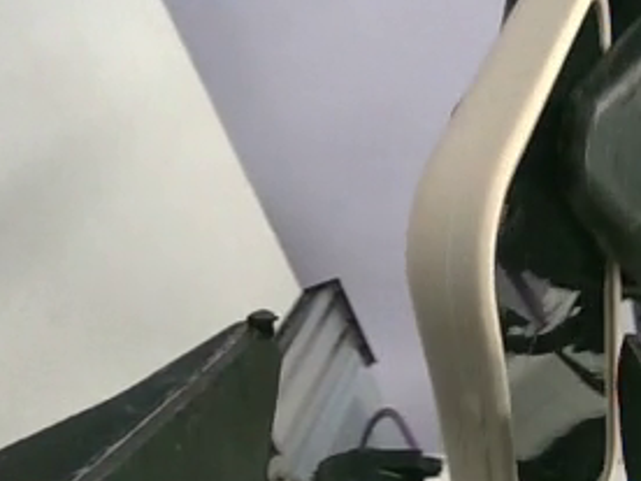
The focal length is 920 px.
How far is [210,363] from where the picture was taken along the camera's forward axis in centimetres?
12.6

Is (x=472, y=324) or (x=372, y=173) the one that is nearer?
(x=472, y=324)

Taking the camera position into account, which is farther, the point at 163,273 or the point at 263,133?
the point at 263,133

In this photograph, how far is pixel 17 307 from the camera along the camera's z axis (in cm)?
51.2

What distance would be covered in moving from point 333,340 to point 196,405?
2.363ft

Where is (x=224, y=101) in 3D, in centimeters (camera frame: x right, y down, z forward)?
(-7.8, -11.8, 79.6)

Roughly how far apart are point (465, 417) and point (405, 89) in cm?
64.6

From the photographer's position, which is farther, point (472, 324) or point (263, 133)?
point (263, 133)

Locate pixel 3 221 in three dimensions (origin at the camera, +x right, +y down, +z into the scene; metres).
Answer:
(-0.166, -0.010, 0.519)

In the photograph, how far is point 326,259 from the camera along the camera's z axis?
2.770 ft

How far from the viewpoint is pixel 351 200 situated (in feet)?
2.659

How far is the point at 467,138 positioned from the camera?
5.12 inches

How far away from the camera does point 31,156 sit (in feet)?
1.812

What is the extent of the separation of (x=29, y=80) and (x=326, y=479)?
0.963 feet

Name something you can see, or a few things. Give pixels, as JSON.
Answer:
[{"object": "phone case", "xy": [461, 372]}]

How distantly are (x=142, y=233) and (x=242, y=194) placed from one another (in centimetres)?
14.4

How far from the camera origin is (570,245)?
16.6 cm

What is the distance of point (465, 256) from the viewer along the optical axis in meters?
0.115
